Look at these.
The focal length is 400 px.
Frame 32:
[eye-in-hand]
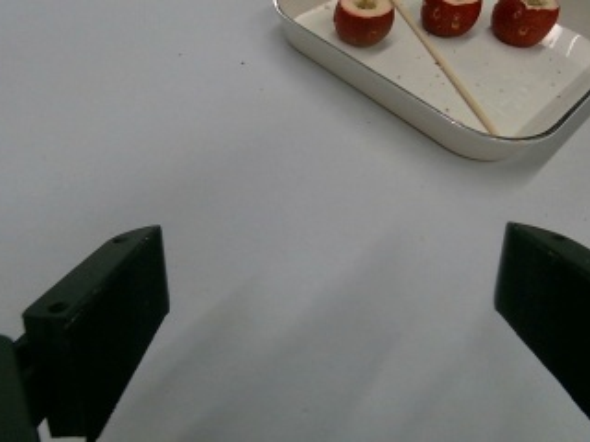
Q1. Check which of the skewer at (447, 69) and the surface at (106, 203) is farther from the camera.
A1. the skewer at (447, 69)

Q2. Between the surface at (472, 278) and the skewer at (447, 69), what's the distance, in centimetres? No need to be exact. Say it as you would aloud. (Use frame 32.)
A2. twelve centimetres

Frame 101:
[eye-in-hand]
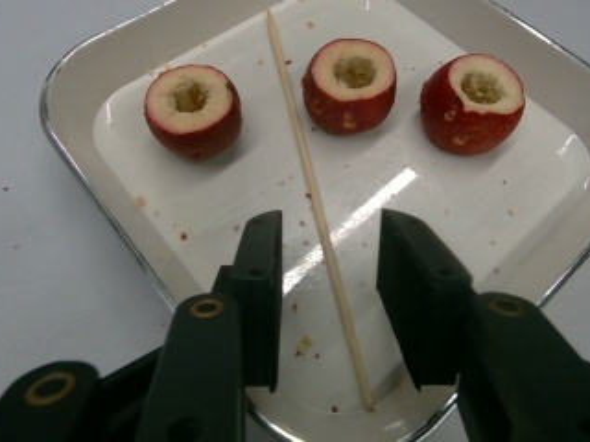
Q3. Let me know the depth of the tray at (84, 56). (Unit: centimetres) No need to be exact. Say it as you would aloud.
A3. thirteen centimetres

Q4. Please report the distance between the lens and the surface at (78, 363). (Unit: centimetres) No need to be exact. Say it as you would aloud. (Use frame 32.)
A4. six centimetres

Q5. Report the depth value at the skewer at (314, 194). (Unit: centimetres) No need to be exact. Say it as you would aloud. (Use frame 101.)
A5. thirteen centimetres

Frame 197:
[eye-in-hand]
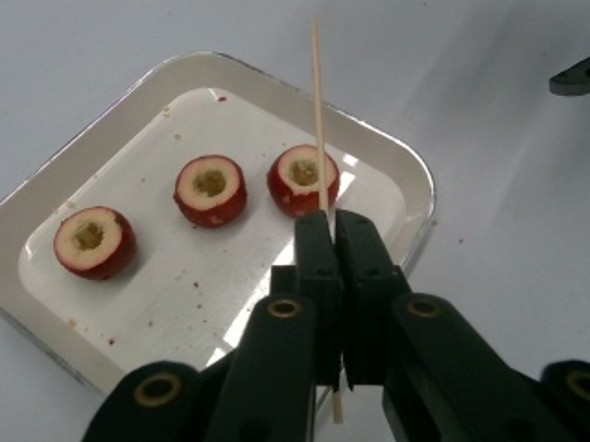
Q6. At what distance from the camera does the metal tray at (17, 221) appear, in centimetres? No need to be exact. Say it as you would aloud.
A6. seventeen centimetres

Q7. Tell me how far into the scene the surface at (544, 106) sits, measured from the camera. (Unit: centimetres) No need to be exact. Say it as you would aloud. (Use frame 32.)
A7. nineteen centimetres

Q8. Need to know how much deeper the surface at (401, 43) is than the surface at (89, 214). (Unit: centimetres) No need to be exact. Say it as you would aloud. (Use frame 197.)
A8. eight centimetres

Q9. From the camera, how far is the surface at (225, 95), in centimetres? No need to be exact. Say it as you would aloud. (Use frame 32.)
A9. eighteen centimetres

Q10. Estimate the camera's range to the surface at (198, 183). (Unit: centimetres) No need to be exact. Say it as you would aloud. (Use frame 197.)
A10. seventeen centimetres

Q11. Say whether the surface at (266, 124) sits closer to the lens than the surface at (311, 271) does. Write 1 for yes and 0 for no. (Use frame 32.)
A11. 0

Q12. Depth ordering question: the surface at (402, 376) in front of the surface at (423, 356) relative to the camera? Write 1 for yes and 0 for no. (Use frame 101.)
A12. 0

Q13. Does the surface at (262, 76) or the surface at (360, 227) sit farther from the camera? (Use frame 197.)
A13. the surface at (262, 76)

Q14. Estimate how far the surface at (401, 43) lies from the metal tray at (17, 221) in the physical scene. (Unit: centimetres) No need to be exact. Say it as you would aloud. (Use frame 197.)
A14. twenty-two centimetres

